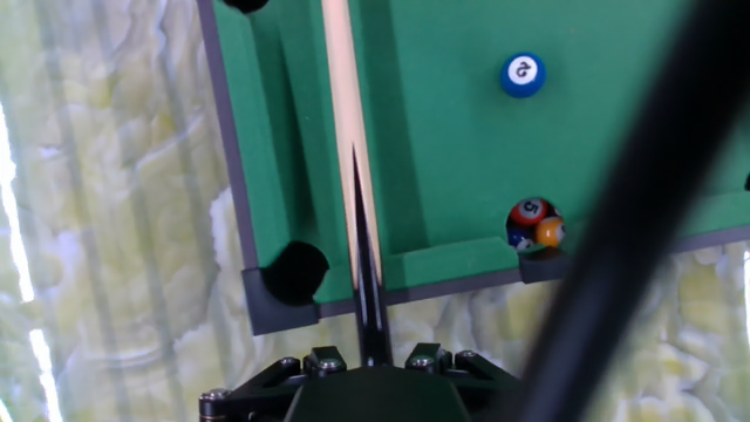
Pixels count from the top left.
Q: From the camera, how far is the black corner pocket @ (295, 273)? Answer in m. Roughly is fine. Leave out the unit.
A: 0.31
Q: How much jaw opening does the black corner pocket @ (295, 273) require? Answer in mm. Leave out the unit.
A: 38
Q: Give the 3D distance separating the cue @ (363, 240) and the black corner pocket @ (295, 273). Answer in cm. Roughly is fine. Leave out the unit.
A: 5
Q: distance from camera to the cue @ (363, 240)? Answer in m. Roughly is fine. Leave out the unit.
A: 0.28
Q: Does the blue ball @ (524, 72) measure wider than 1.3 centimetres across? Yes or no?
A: yes
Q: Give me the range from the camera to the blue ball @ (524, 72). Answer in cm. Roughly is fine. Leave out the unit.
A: 29
